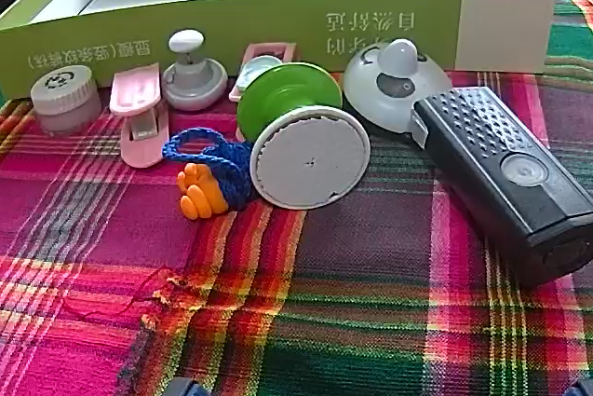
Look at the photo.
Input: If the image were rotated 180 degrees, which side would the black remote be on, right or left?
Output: left
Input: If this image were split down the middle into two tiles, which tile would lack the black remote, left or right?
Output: left
